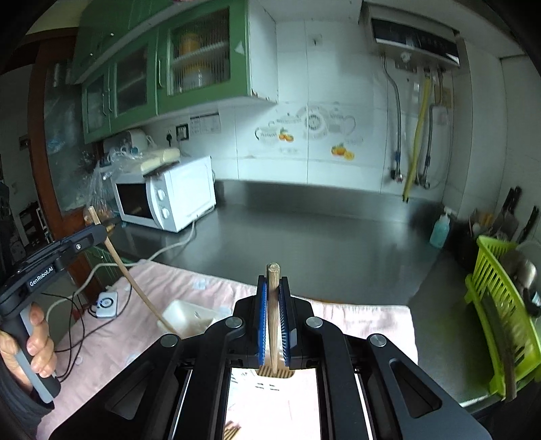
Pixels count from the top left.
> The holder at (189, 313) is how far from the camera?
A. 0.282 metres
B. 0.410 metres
A
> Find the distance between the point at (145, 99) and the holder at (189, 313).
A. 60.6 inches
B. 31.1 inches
B
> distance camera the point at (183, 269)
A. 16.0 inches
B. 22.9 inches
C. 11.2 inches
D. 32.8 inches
B
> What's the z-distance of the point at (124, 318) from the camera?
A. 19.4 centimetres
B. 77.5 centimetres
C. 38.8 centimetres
C
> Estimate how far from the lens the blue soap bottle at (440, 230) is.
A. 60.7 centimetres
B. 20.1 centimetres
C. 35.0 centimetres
A
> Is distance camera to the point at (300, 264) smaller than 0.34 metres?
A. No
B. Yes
A
